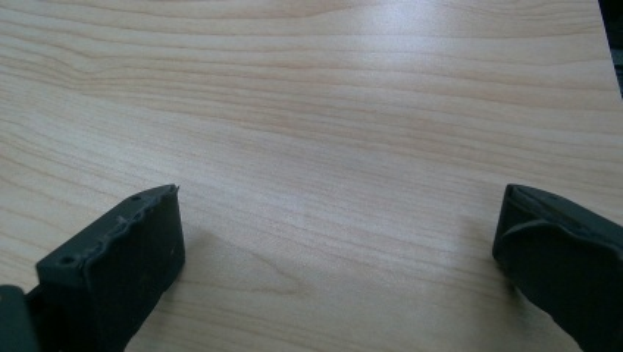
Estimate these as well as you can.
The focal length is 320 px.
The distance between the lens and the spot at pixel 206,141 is 115 millimetres.
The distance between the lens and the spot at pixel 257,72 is 129 millimetres.
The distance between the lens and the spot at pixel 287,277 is 92 millimetres.
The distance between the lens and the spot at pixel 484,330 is 84 millimetres.
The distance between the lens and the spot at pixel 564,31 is 131 millimetres.
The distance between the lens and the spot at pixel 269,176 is 107 millimetres.
